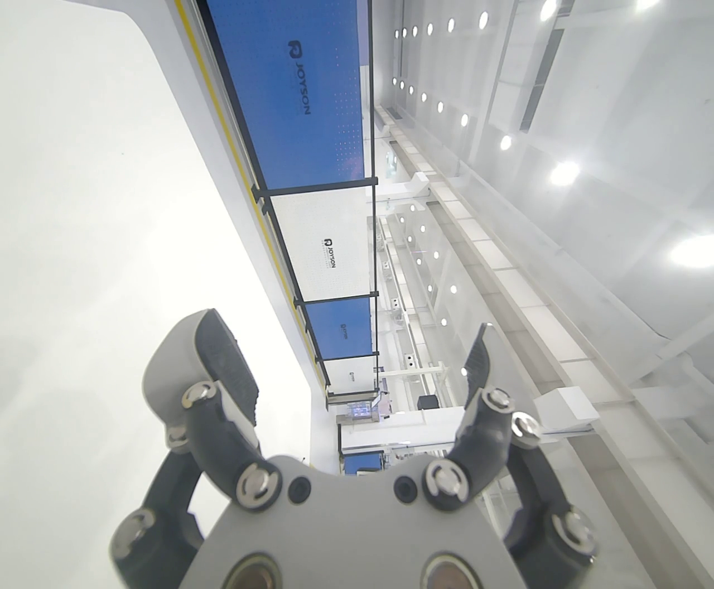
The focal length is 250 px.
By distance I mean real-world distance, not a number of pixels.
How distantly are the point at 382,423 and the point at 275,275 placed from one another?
2.83 meters

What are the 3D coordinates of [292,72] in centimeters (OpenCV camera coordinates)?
(-28.0, -110.6, 122.1)

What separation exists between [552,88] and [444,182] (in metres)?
2.32

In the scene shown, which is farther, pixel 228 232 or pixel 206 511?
pixel 228 232

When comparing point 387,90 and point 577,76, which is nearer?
point 577,76

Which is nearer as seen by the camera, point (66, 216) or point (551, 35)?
point (66, 216)

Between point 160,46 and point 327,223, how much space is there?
1130 millimetres

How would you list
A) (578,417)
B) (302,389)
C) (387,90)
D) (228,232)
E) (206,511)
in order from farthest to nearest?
(387,90) → (578,417) → (302,389) → (228,232) → (206,511)

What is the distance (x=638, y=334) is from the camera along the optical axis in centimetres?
265.3

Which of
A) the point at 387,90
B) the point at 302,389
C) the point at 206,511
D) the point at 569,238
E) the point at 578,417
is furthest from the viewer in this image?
the point at 387,90

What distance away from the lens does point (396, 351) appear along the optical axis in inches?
193.23

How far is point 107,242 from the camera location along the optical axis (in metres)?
0.20

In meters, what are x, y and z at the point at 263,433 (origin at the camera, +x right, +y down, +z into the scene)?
(-0.179, 0.283, 0.517)

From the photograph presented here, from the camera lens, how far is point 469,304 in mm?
4674

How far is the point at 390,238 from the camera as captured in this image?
623.2 centimetres

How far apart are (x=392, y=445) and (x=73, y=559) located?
12.802 ft

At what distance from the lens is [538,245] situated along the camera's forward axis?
3629mm

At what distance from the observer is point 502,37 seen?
3566 millimetres

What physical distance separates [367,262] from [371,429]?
9.021ft

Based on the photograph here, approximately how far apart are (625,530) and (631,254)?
112.24 inches

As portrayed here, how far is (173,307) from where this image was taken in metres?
0.28

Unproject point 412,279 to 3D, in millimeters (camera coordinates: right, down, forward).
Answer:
(1550, -442, 5982)

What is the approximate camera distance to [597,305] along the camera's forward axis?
2999 millimetres
